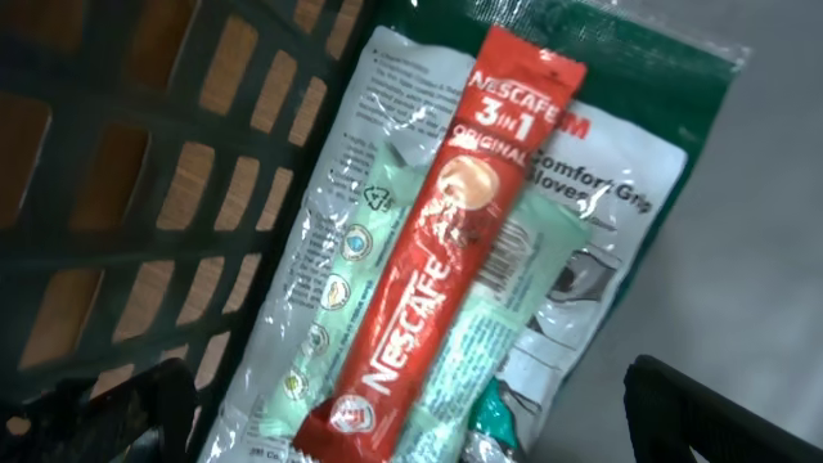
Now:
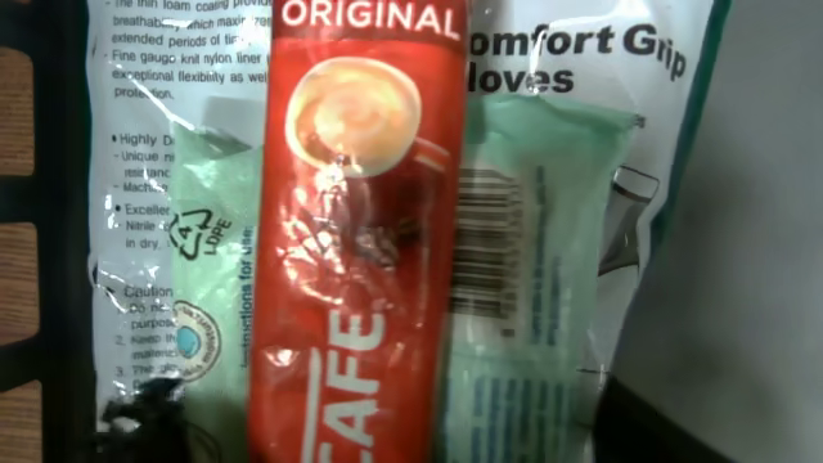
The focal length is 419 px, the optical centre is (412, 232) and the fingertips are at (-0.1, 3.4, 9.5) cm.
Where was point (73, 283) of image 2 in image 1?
[295, 204]
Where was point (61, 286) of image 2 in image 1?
[288, 207]
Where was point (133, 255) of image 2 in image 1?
[330, 197]
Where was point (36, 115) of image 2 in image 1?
[316, 115]
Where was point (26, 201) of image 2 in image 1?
[295, 158]
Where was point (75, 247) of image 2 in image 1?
[302, 184]
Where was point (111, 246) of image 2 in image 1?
[320, 189]
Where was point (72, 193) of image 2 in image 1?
[313, 156]
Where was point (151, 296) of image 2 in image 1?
[327, 222]
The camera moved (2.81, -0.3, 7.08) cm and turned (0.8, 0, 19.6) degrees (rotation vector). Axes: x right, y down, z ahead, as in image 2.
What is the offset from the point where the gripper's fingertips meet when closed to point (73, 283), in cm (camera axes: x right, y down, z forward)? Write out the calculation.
In image 1: (295, 204)
Lens distortion: small
Without the rotation = (295, 204) rotated by (-0.8, 0, -19.6) degrees = (293, 251)
Disparity in x = 293 - 73 = 220 px
Pixels from centre = 293 - 412 = -119 px
Depth = (focal length * move right - pixels from centre * move ahead) / disparity = (419 * 2.81 - (-119) * 7.08) / 220 = (1177.39 - (-842.52)) / 220 = 2019.91 / 220 = 9.2 cm
Right of the camera = (x - centre x) * depth / focal length = (73 - 412) * 9.2 / 419 = -7.4 cm
Down from the camera = (y - centre y) * depth / focal length = (283 - 232) * 9.2 / 419 = 1.1 cm
Offset = (right, down, depth) - fingertips = (-7.4, 1.1, 9.2) - (-0.1, 3.4, 9.5) = (-7.3, -2.3, -0.3) cm
Between the fingers? no
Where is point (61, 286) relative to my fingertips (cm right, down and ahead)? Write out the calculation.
In image 1: (288, 207)
Lens distortion: small
Without the rotation = (288, 207) rotated by (-0.8, 0, -19.6) degrees = (288, 256)
Disparity in x = 288 - 61 = 227 px
Pixels from centre = 288 - 412 = -124 px
Depth = (focal length * move right - pixels from centre * move ahead) / disparity = (419 * 2.81 - (-124) * 7.08) / 227 = (1177.39 - (-877.92)) / 227 = 2055.31 / 227 = 9.1 cm
Right of the camera = (x - centre x) * depth / focal length = (61 - 412) * 9.1 / 419 = -7.6 cm
Down from the camera = (y - centre y) * depth / focal length = (286 - 232) * 9.1 / 419 = 1.2 cm
Offset = (right, down, depth) - fingertips = (-7.6, 1.2, 9.1) - (-0.1, 3.4, 9.5) = (-7.5, -2.2, -0.4) cm
Between the fingers? no
